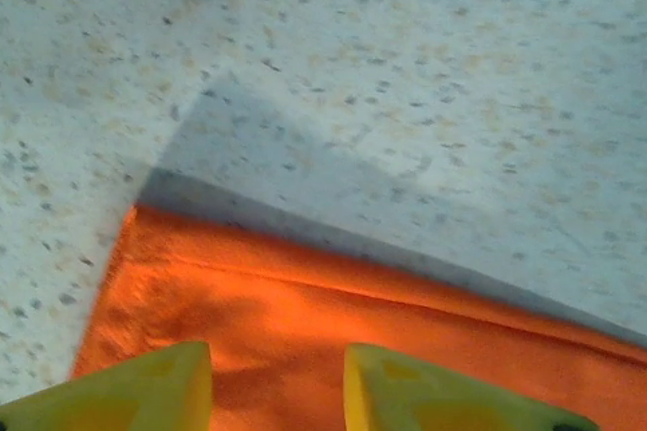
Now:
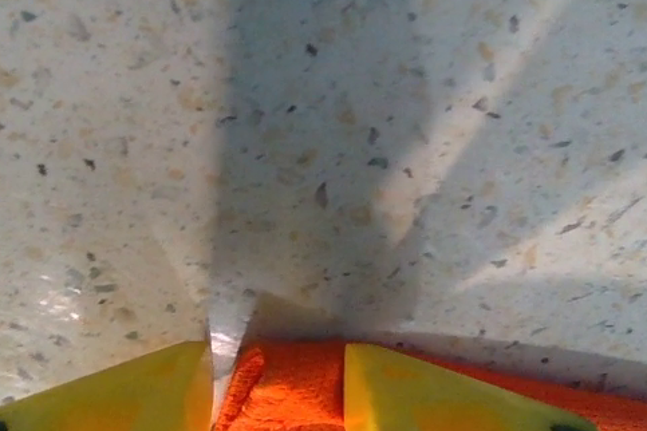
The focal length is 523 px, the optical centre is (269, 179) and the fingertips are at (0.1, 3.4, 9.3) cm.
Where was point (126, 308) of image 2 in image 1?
[44, 185]
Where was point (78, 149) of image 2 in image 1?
[20, 70]
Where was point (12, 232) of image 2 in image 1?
out of view
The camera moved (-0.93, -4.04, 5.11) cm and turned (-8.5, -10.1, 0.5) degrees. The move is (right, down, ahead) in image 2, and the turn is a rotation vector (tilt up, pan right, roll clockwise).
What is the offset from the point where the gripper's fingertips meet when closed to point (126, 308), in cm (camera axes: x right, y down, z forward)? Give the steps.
Match in image 1: (44, 185)
Lens distortion: small
Without the rotation = (44, 185) rotated by (8.5, 10.1, -0.5) degrees = (145, 110)
Parallax in y = 110 - 308 = -198 px
Pixels from centre = 110 - 179 = -69 px
Depth = (focal length * move down - pixels from centre * move ahead) / parallax = (523 * (-4.04) - (-69) * 5.11) / (-198) = (-2112.92 - (-352.59)) / (-198) = -1760.33 / (-198) = 8.9 cm
Right of the camera = (x - centre x) * depth / focal length = (126 - 269) * 8.9 / 523 = -2.4 cm
Down from the camera = (y - centre y) * depth / focal length = (308 - 179) * 8.9 / 523 = 2.2 cm
Offset = (right, down, depth) - fingertips = (-2.4, 2.2, 8.9) - (0.1, 3.4, 9.3) = (-2.5, -1.2, -0.4) cm
Between the fingers? maybe
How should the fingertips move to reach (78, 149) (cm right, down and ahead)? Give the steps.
Match in image 1: (20, 70)
Lens distortion: small
Without the rotation = (20, 70) rotated by (8.5, 10.1, -0.5) degrees = (117, -2)
Parallax in y = -2 - 149 = -151 px
Pixels from centre = -2 - 179 = -181 px
Depth = (focal length * move down - pixels from centre * move ahead) / parallax = (523 * (-4.04) - (-181) * 5.11) / (-151) = (-2112.92 - (-924.91)) / (-151) = -1188.01 / (-151) = 7.9 cm
Right of the camera = (x - centre x) * depth / focal length = (78 - 269) * 7.9 / 523 = -2.9 cm
Down from the camera = (y - centre y) * depth / focal length = (149 - 179) * 7.9 / 523 = -0.5 cm
Offset = (right, down, depth) - fingertips = (-2.9, -0.5, 7.9) - (0.1, 3.4, 9.3) = (-3.0, -3.9, -1.4) cm
Between the fingers? no
